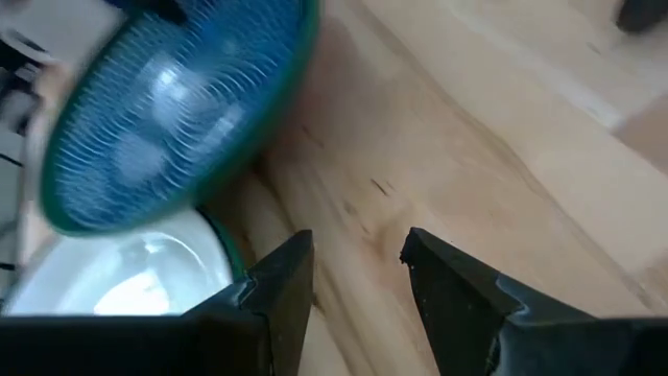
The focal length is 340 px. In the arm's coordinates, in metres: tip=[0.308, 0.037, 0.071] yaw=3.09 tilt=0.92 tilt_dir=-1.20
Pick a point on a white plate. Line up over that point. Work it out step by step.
White plate: pixel (147, 271)
Spot straight below the gripper: (428, 282)
Error right in the picture ~ -0.200 m
Error up in the picture ~ 0.021 m
Picture right, in the arm's axes = (cos(yaw), sin(yaw)) = (cos(3.09), sin(3.09)) = (-0.999, 0.052)
Picture up, in the arm's axes = (-sin(yaw), cos(yaw)) = (-0.052, -0.999)
Move = error right * picture right + error up * picture up = -0.200 * (-0.999, 0.052) + 0.021 * (-0.052, -0.999) = (0.199, -0.031) m
Target = tip + move = (0.308, 0.037) + (0.199, -0.031) = (0.507, 0.006) m
Length of the move = sqrt(0.199**2 + (-0.031)**2) = 0.201 m
Lined up before moving (within 0.02 m)? 0.201 >= 0.02, so no
